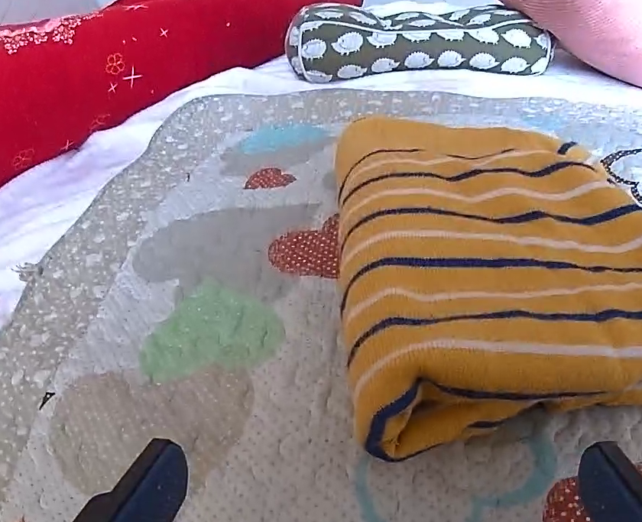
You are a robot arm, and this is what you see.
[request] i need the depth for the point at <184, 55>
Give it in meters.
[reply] 0.680 m
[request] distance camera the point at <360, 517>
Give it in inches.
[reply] 7.0 in
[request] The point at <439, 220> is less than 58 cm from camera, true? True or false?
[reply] true
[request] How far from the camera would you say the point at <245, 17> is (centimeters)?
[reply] 76.2 cm
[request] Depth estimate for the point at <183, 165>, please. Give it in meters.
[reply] 0.490 m
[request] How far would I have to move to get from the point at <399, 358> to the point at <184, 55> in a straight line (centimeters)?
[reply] 68.0 cm
